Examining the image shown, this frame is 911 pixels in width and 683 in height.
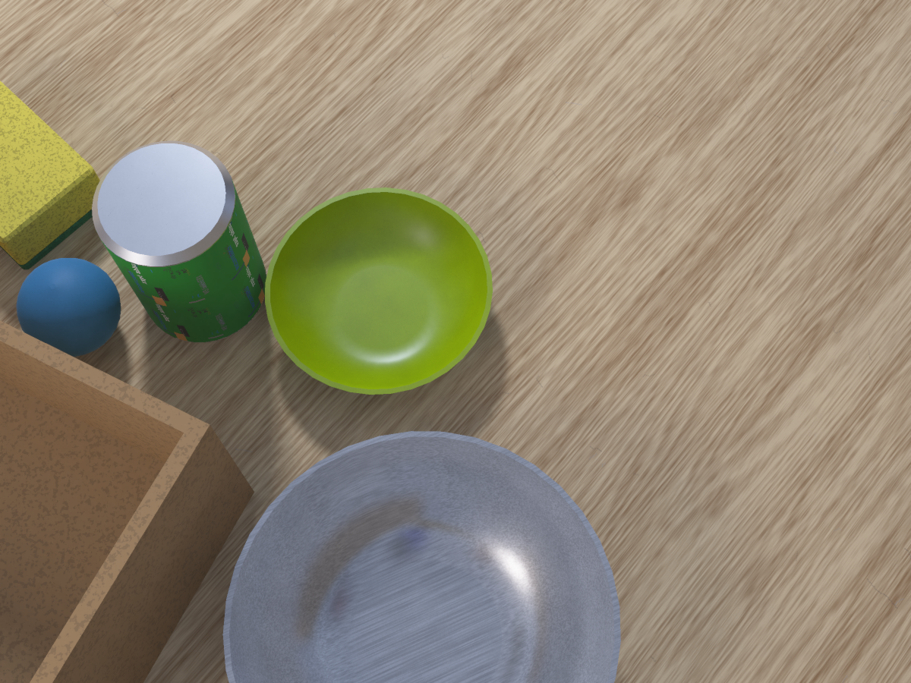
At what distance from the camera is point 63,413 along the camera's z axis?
26.45 inches

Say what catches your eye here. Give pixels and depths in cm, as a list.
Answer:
- ball (69,305): 64.2 cm

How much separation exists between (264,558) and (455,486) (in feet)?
0.350

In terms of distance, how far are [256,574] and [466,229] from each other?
230 millimetres

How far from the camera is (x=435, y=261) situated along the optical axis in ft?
2.298

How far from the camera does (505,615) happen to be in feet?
2.045

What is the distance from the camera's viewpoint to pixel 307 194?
2.387ft

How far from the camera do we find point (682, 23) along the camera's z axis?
2.535 ft

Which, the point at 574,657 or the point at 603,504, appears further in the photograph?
the point at 603,504

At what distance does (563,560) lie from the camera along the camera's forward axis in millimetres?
607

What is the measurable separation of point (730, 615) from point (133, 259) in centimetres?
36.4

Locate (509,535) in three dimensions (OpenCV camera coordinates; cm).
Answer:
(2.9, 10.4, 62.6)

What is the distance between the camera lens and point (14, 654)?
621mm

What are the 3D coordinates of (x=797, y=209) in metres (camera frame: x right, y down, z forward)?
(0.210, -0.081, 0.719)

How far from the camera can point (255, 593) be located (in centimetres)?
59.2

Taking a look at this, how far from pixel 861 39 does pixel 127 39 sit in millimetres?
483

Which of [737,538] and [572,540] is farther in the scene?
[737,538]
